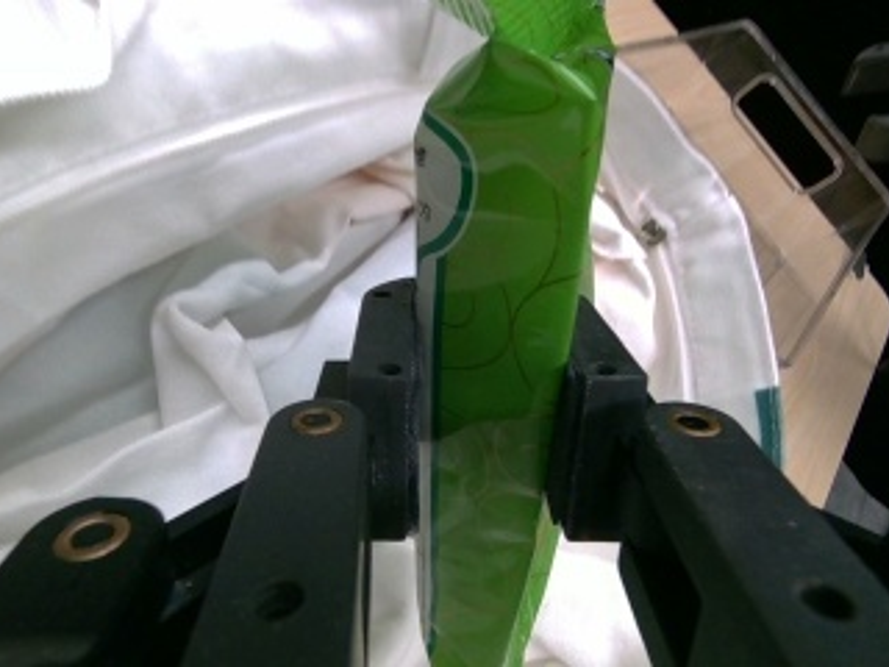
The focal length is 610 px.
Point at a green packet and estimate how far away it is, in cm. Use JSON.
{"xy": [515, 115], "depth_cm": 7.0}
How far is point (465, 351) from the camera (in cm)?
8.4
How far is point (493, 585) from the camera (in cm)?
10.2
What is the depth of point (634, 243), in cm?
22.3
